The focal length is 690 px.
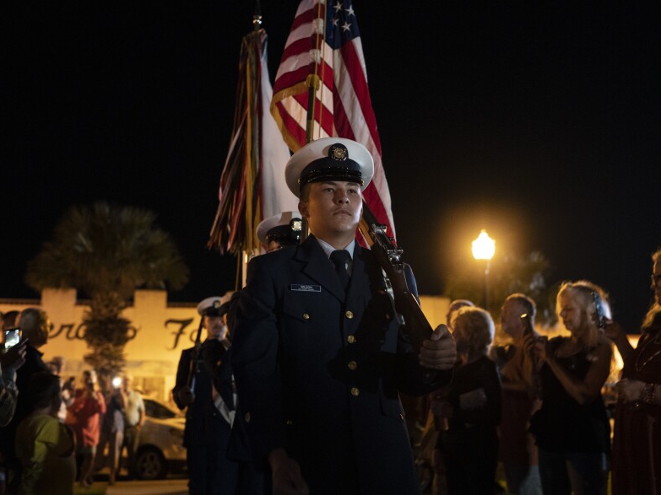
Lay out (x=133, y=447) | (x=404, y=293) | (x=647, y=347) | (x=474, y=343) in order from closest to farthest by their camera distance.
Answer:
(x=404, y=293)
(x=647, y=347)
(x=474, y=343)
(x=133, y=447)

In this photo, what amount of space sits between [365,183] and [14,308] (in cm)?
2795

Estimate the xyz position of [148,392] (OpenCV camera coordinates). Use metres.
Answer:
(-7.80, 6.21, 29.84)

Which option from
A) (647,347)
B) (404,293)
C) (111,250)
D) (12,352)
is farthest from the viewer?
(111,250)

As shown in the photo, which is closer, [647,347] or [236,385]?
[236,385]

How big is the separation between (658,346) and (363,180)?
2135mm

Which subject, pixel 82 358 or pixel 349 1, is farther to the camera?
pixel 82 358

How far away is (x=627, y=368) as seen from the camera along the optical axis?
4.30m

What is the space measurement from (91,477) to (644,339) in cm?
1074

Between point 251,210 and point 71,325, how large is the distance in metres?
24.8

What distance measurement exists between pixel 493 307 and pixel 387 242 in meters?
28.5

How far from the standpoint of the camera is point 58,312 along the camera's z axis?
2933cm

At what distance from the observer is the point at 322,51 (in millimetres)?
6240

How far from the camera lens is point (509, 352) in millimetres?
7286

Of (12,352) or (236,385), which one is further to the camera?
(12,352)

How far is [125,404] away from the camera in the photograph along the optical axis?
14.1m

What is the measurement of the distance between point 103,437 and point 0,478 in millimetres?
8409

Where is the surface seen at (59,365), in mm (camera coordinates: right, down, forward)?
(-4099, 1788, 10577)

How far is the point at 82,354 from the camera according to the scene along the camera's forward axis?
2955cm

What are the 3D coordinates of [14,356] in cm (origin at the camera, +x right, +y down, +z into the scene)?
(-221, 76, 489)

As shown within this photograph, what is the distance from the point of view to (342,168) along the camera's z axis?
299 centimetres

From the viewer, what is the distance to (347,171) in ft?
9.80

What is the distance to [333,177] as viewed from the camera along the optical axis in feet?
9.75
